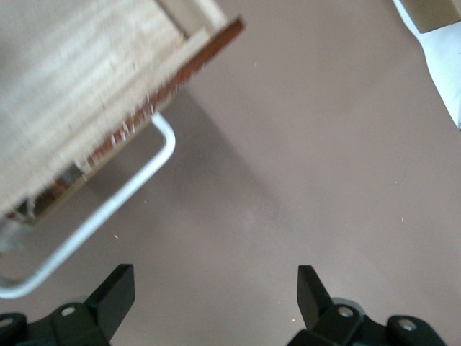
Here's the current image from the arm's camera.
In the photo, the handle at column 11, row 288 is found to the left of the gripper.
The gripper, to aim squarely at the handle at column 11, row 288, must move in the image down.
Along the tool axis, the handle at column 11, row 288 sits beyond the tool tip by 2.1 cm.
